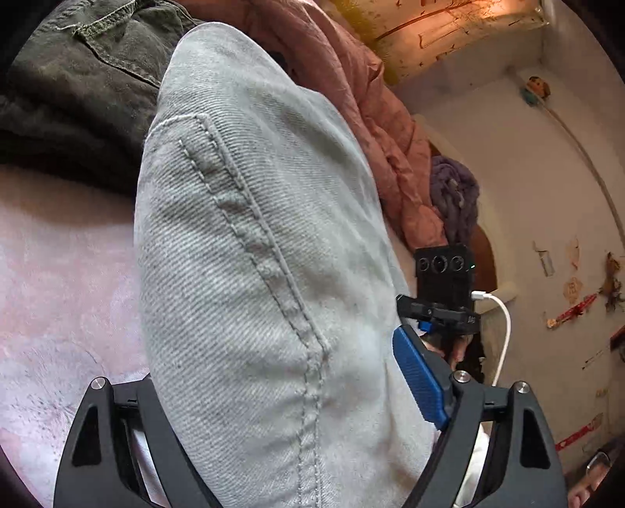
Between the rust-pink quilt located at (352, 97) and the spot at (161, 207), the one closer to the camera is the spot at (161, 207).
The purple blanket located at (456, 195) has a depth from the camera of 83 centimeters.
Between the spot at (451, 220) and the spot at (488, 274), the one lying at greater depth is the spot at (488, 274).
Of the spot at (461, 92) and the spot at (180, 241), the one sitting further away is the spot at (461, 92).
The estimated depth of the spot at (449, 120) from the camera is 139 centimeters.
